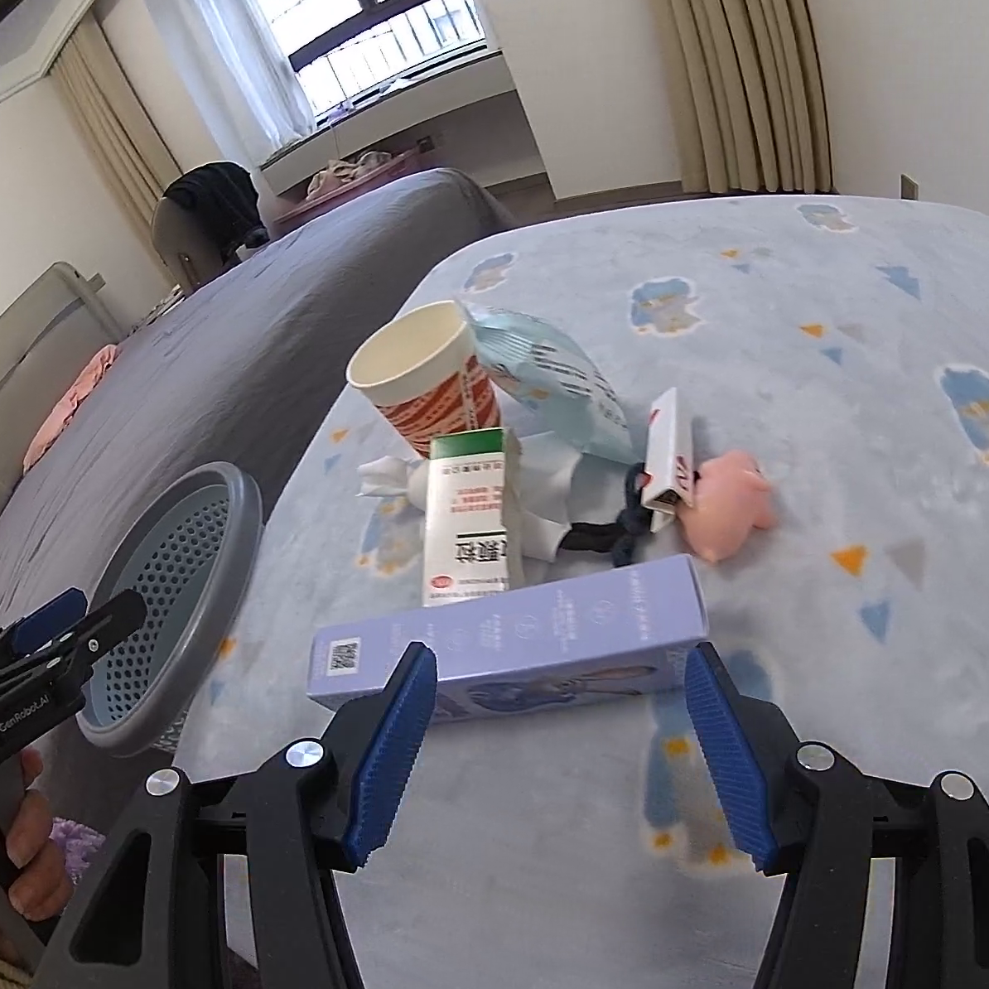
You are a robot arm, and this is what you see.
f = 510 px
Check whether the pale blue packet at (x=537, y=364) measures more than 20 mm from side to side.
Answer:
Yes.
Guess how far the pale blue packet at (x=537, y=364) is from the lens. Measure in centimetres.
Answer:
20.5 cm.
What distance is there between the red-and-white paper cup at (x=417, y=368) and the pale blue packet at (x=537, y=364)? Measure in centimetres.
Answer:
5.9 cm.
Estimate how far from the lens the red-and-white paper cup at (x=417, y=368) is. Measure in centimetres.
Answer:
22.0 cm.
